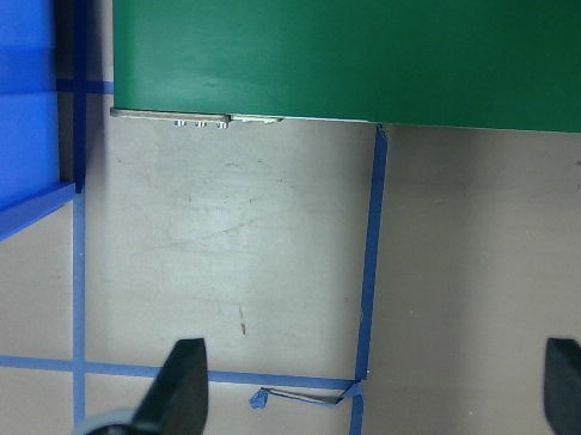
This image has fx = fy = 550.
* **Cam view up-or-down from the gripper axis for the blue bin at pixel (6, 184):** up
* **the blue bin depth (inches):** 14.4
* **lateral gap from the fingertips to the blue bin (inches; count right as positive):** -9.2
